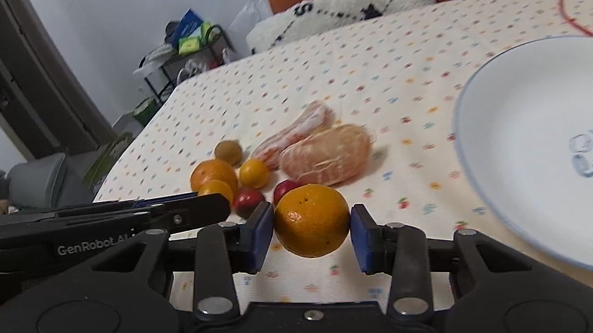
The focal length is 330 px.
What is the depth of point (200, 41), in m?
1.867
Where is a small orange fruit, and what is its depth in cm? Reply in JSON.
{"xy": [253, 171], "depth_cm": 26.8}
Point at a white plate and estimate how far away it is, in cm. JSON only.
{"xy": [558, 123], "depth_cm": 19.5}
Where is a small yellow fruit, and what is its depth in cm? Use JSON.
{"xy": [214, 183], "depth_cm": 24.7}
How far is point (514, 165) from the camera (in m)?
0.188
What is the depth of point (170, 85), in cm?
219.1
